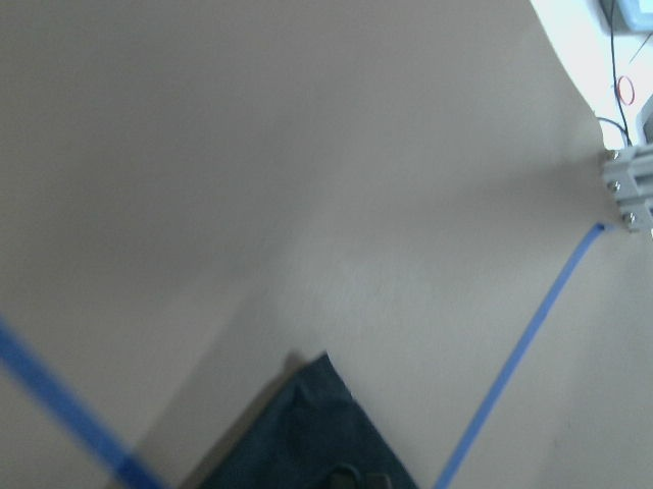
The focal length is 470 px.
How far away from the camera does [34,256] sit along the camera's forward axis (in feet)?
0.61

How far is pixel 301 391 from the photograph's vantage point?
9.40 inches

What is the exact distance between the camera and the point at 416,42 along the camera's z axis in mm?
304

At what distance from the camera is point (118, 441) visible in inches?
7.75

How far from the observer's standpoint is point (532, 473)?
12.66 inches

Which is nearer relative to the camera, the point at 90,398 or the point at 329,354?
the point at 90,398

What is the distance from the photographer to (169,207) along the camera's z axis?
0.22m

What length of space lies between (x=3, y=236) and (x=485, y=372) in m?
0.27

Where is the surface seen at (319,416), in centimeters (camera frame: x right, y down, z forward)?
(-0.4, 8.6, 24.3)

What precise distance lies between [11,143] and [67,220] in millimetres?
36

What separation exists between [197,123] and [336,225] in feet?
0.29

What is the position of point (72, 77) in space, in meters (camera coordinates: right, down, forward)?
(-0.108, -0.072, 0.200)

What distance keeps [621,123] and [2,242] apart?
2.268ft

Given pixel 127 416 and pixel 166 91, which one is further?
pixel 166 91

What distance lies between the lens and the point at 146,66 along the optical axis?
0.710 feet

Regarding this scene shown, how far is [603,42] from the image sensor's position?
2.013ft

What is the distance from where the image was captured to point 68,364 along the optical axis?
0.623 ft

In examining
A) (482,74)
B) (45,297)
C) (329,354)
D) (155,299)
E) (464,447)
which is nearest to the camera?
(45,297)

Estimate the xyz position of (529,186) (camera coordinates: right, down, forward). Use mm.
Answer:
(148, -44, 348)

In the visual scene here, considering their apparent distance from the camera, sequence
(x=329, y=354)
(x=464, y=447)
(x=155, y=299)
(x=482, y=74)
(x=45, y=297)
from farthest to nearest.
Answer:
(x=482, y=74) > (x=464, y=447) > (x=329, y=354) > (x=155, y=299) > (x=45, y=297)

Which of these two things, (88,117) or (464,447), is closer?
(88,117)

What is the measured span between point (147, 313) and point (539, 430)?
0.27m

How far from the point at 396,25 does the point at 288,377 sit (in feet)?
0.72
